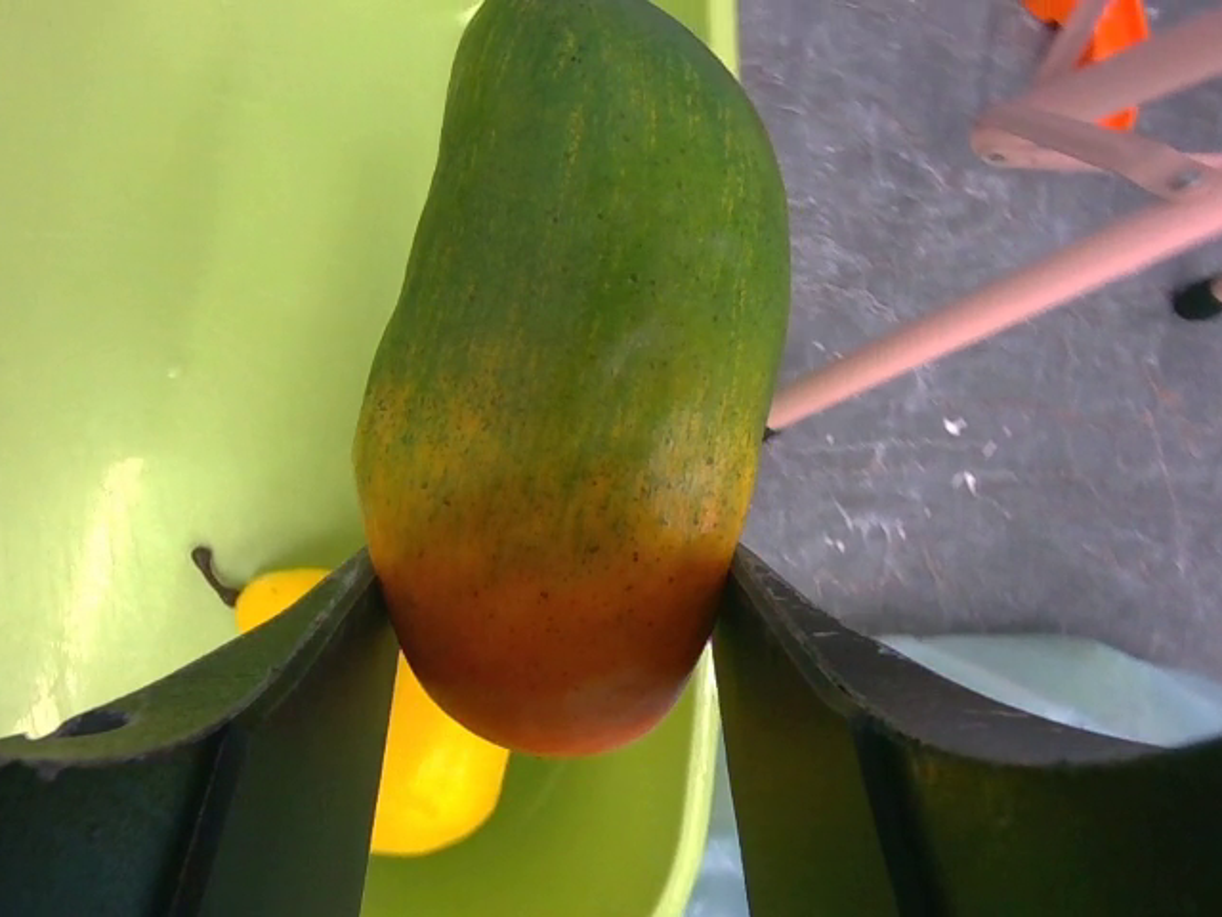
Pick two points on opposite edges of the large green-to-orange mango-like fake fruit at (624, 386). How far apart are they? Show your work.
True span ≈ 5.7 cm
Edges: (388, 327), (764, 421)
Span in pixels = sqrt((764 - 388)^2 + (421 - 327)^2) = 388 px
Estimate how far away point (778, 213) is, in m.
0.122
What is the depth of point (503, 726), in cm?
12.6
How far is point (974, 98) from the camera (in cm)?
35.1
